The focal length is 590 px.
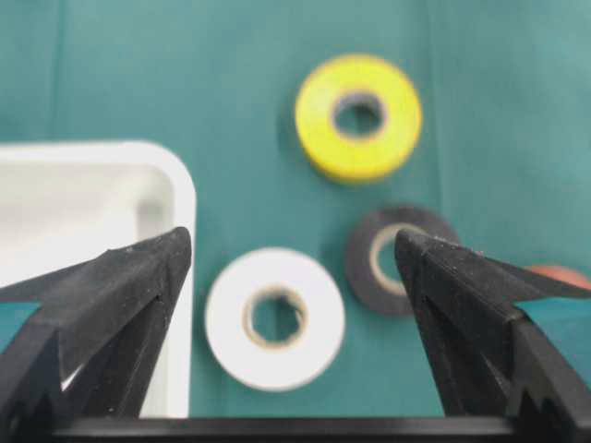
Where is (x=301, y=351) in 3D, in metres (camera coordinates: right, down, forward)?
(0.008, 0.075, 0.328)

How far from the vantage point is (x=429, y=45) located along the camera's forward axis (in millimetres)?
388

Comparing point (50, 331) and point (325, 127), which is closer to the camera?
point (50, 331)

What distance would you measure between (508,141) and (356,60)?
109 mm

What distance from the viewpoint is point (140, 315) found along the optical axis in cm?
13.9

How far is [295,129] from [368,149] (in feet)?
0.17

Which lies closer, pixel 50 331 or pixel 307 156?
pixel 50 331

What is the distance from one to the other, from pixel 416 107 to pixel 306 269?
0.12 meters

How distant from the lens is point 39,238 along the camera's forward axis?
36.5cm

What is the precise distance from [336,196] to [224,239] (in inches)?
2.93

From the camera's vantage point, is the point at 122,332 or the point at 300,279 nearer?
the point at 122,332

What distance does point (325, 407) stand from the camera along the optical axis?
1.116 feet

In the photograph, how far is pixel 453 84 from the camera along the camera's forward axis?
0.38 meters

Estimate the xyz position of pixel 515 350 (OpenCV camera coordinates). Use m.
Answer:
(0.038, 0.022, 0.097)

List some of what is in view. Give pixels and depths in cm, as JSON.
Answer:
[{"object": "white tape", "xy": [275, 318], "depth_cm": 35.2}]

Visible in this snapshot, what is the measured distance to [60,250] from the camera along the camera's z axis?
36.3 cm

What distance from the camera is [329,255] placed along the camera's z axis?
0.36m

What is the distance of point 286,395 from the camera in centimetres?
34.2
